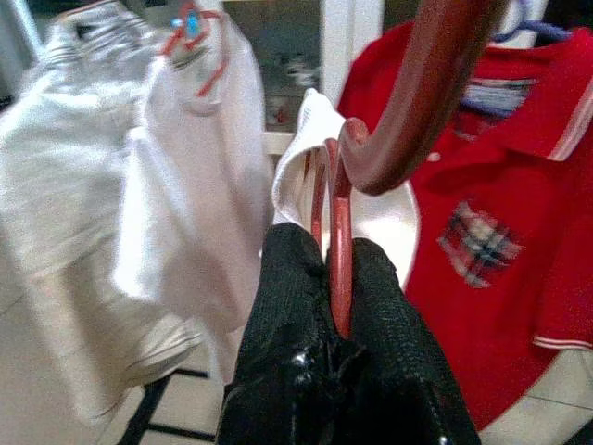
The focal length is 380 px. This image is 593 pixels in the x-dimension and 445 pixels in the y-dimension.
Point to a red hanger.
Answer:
(417,83)

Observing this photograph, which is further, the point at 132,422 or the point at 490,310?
the point at 132,422

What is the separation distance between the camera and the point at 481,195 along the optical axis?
1.314ft

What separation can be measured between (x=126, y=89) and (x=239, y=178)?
6.76 inches

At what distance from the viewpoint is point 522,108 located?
0.33 m

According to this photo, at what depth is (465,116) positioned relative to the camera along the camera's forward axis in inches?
15.85

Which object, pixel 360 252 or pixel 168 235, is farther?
pixel 168 235

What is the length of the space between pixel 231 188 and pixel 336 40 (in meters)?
0.54

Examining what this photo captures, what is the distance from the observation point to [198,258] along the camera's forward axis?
40.1 centimetres

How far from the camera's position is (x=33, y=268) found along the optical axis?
1.247 ft

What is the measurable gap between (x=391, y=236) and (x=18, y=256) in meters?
0.40

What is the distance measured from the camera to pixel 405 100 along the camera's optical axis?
0.05 metres

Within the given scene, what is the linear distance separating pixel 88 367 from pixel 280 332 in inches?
18.20

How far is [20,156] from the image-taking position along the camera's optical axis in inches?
14.76

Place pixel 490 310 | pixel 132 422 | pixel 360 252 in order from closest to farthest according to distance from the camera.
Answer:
pixel 360 252 → pixel 490 310 → pixel 132 422

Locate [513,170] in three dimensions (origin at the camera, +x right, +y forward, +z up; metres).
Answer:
(0.214, 0.359, 0.049)

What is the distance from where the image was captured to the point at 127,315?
0.48 meters

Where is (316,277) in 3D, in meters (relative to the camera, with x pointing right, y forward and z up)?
(0.004, 0.072, -0.011)
